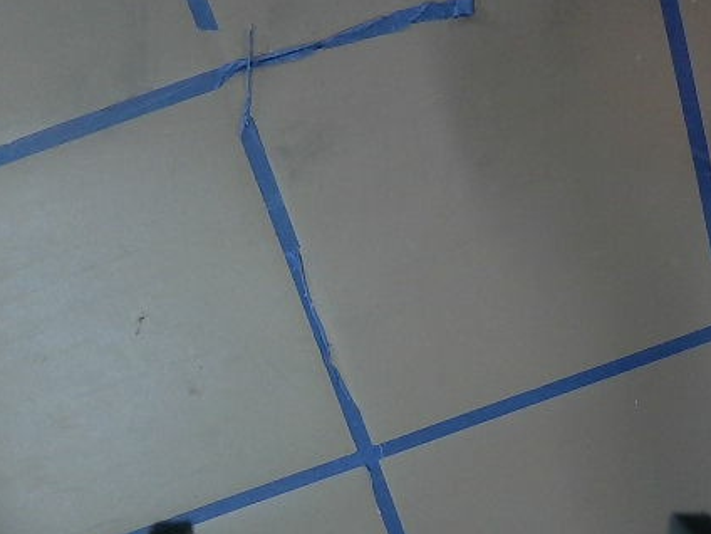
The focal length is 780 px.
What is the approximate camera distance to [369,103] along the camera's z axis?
0.417m

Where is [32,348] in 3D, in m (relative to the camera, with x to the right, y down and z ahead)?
(-0.181, 0.045, 0.439)

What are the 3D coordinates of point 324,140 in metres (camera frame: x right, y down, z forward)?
(-0.017, -0.069, 0.420)

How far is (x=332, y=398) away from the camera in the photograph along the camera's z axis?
0.463m

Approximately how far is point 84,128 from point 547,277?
27.0 centimetres

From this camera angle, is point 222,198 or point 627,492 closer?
point 222,198

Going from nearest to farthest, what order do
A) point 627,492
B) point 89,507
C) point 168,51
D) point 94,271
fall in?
point 168,51
point 94,271
point 89,507
point 627,492

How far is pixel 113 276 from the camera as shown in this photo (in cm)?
43.1

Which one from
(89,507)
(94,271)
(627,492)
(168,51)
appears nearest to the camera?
(168,51)

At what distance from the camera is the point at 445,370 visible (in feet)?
1.524

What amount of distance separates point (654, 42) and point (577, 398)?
0.213m

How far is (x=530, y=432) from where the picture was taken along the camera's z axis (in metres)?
0.481

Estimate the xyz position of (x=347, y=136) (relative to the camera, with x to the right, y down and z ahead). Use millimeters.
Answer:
(-4, -70, 421)

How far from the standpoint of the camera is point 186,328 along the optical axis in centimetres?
44.4

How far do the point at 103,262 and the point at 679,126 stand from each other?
0.330 m

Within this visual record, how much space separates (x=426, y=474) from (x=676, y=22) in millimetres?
299

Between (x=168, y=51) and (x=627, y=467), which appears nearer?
(x=168, y=51)

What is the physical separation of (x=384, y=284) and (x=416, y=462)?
0.117 meters

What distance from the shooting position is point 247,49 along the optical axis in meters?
0.404

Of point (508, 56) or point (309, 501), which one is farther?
point (309, 501)

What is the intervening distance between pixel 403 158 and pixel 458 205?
0.137 ft

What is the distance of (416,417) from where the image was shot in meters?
0.472

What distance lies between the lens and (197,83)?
407 mm
